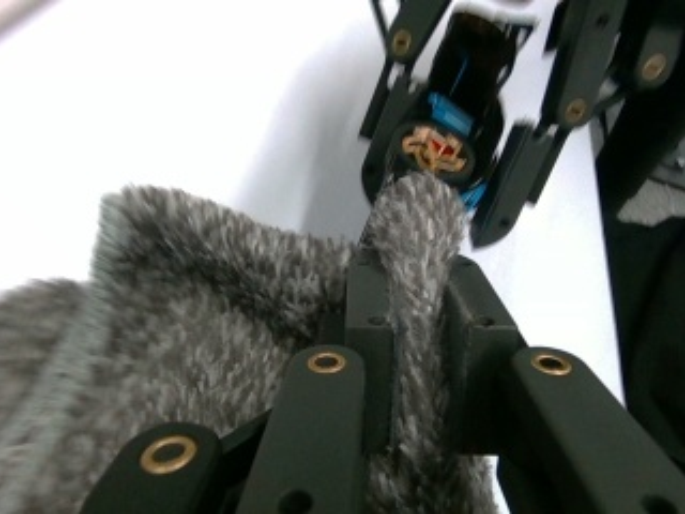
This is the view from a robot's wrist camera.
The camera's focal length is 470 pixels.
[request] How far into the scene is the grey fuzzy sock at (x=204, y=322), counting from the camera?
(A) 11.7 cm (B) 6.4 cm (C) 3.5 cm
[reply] (A)
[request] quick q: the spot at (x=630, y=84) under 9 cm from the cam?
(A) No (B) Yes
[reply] (A)
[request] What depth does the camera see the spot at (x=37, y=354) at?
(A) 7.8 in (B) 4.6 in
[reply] (B)
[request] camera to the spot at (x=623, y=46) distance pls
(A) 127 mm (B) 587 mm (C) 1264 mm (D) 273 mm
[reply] (A)
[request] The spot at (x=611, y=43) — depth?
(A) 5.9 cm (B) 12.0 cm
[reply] (B)
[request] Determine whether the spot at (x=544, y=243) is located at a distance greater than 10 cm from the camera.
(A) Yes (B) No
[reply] (A)
